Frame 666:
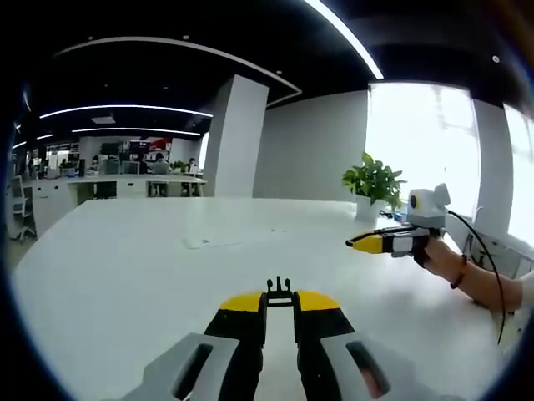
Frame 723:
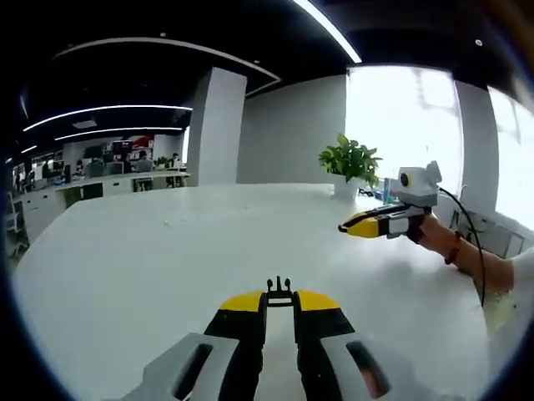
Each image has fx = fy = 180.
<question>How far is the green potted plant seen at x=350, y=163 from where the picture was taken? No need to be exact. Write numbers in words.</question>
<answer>eighty-three centimetres</answer>
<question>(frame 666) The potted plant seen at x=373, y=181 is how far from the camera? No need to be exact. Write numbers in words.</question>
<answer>seventy-six centimetres</answer>
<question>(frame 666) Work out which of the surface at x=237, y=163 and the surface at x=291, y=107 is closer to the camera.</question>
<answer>the surface at x=237, y=163</answer>
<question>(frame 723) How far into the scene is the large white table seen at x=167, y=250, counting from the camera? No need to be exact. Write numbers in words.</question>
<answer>twenty-five centimetres</answer>
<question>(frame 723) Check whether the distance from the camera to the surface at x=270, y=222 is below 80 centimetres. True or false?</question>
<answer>true</answer>
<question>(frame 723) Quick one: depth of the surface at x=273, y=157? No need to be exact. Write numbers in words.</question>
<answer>three hundred nine centimetres</answer>
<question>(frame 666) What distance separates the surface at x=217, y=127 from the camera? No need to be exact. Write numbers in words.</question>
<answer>two hundred forty-one centimetres</answer>
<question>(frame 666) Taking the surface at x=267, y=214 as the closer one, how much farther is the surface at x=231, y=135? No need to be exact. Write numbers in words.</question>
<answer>one hundred sixty-eight centimetres</answer>
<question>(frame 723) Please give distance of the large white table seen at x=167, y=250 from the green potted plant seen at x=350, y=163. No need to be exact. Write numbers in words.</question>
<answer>eighty-seven centimetres</answer>
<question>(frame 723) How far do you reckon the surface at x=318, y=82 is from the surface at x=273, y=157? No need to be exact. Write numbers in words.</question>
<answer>one hundred fifty-seven centimetres</answer>
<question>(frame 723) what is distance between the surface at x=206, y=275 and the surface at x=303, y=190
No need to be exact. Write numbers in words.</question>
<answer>ninety-three centimetres</answer>
